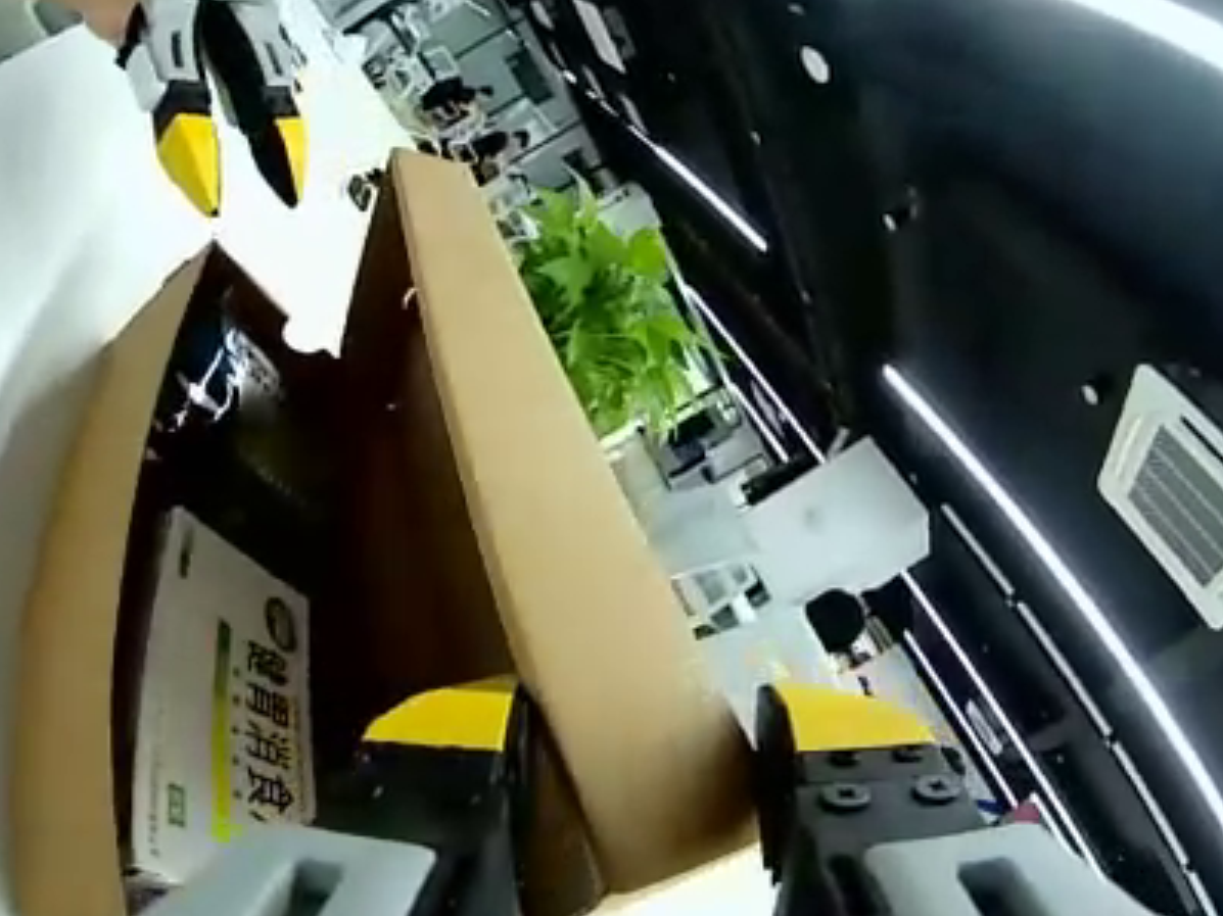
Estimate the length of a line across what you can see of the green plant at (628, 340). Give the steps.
Physical span ≈ 34.4 cm
Opposite edges: (561, 196), (668, 423)
Apparent span = √((668 − 561)² + (423 − 196)²) = 251 px
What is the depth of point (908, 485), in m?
4.991
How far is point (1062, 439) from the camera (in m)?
2.710
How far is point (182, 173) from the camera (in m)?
0.224
